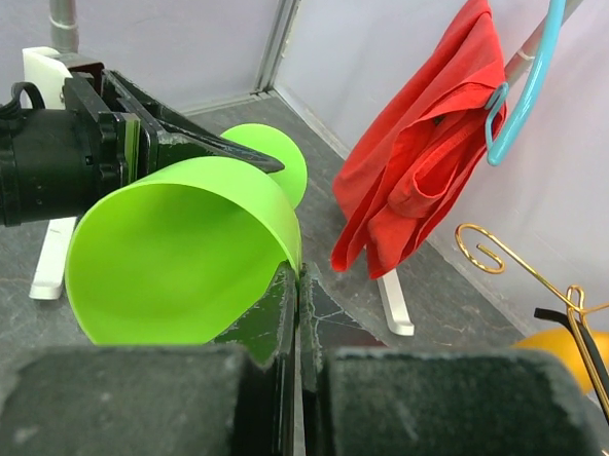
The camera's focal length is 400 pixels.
Please report how much more distance separates the camera from the spot at pixel column 509, row 100 than from the bowl at column 181, row 248. (Unit: inches)

16 inches

Where along the depth axis is the spot at pixel column 577, row 146, counting from the camera in inches?

22 inches

Does the spot at pixel column 40, row 131 sit beyond the 13 inches mark from the camera?

No

Am I right that the spot at pixel column 183, row 119 is closer to the camera than the spot at pixel column 164, row 454, or not?

No

How far from the camera would you say the spot at pixel column 20, row 48 is in inches?

22 inches

Please report the distance between the lens and the spot at pixel column 129, row 183. (Unit: inches)

8 inches

